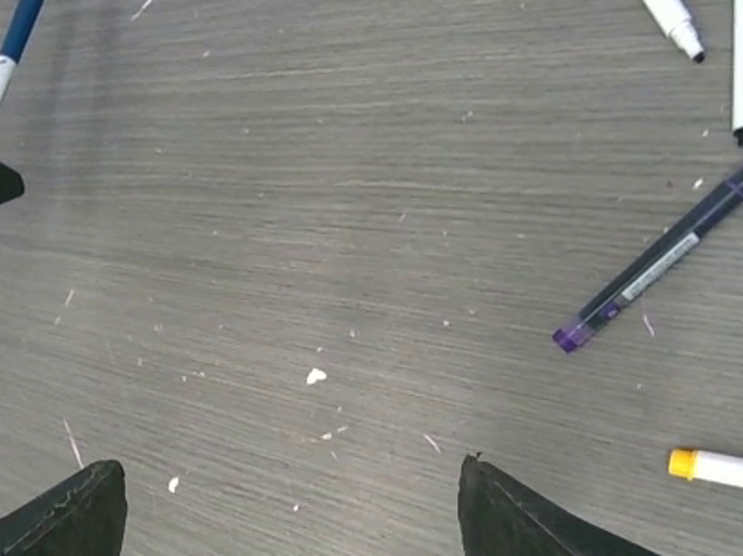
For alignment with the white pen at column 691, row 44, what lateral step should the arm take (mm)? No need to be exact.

138 mm right

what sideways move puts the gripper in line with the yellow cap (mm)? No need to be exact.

133 mm right

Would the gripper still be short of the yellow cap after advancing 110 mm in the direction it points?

Nope

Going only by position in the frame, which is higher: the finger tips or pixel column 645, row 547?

The finger tips

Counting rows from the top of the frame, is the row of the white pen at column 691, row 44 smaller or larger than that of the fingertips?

Smaller

